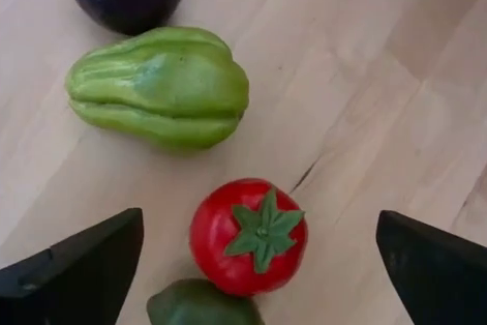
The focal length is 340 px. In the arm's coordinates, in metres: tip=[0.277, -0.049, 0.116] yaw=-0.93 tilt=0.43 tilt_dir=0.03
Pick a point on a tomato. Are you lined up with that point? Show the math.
Tomato: at (247, 236)
Spot straight below the gripper: (200, 201)
Error right in the image ≈ 0.019 m
Error up in the image ≈ -0.016 m
Image right, in the arm's axes = (cos(yaw), sin(yaw)) = (cos(-0.93), sin(-0.93)) = (0.598, -0.802)
Image up, in the arm's axes = (-sin(yaw), cos(yaw)) = (0.802, 0.598)
Move = error right × image right + error up × image up = 0.019 × (0.598, -0.802) + (-0.016) × (0.802, 0.598) = (-0.001, -0.025) m
Goal = tip + move = (0.277, -0.049) + (-0.001, -0.025) = (0.276, -0.074) m
Length of the move = √((-0.001)² + (-0.025)²) = 0.025 m
Lined up (within 0.02 m)? 0.025 ≥ 0.02, so no
